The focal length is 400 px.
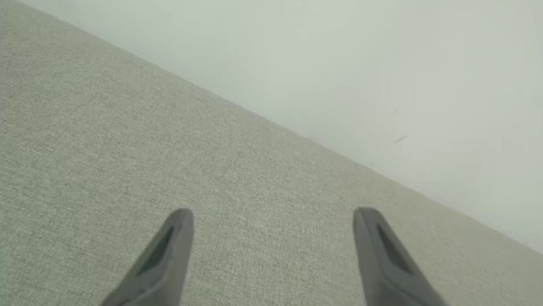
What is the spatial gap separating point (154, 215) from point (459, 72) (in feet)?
1.645

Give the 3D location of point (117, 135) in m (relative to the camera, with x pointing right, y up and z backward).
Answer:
(-0.112, 0.013, -0.294)

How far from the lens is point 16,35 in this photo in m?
0.355

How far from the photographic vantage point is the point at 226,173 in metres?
0.313

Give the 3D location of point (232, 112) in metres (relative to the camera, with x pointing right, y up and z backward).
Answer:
(-0.040, 0.042, -0.430)

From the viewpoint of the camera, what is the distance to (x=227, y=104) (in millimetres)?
452

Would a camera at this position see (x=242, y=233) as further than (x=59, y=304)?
Yes

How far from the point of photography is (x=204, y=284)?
21.9 centimetres

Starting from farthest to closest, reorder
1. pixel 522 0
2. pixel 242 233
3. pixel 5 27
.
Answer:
pixel 522 0, pixel 5 27, pixel 242 233

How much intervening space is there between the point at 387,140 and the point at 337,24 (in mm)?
192

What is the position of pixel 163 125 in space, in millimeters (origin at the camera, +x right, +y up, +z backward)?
(-89, 22, -332)

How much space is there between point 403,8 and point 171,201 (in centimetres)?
43.4

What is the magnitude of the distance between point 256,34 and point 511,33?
34.3 cm

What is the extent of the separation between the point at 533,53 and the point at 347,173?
34.6cm

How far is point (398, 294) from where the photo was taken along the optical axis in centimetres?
7.7

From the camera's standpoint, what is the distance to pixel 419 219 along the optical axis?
1.347ft

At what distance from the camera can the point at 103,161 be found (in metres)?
0.265

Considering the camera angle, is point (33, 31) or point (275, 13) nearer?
point (33, 31)

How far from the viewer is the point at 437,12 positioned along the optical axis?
0.548 metres

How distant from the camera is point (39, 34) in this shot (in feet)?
1.241

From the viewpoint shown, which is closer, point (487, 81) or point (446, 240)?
point (446, 240)

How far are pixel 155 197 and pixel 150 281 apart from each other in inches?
7.41

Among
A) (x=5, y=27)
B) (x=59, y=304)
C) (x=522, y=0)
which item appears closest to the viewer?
(x=59, y=304)
